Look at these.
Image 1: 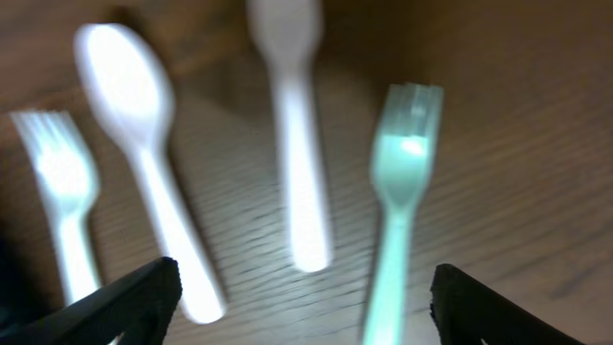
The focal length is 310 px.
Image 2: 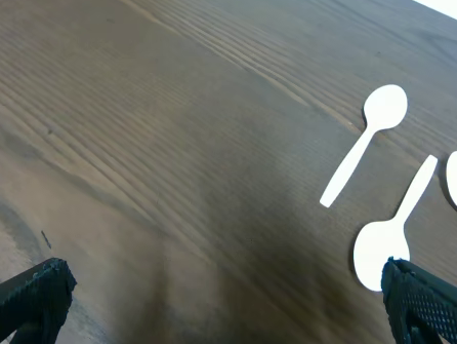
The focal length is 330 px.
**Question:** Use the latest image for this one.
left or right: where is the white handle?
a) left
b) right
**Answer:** b)

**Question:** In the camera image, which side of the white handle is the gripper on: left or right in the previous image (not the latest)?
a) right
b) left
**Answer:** a)

